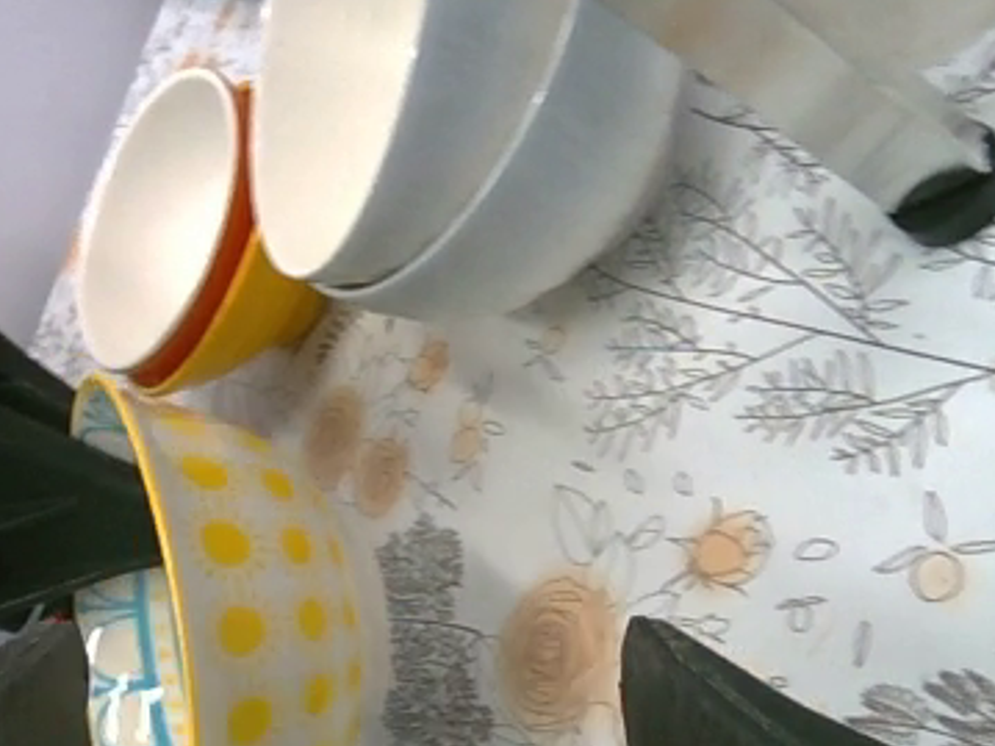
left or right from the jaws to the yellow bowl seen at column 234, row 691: left
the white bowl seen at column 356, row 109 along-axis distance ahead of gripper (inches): 7.7
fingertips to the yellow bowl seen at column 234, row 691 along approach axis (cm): 1.3
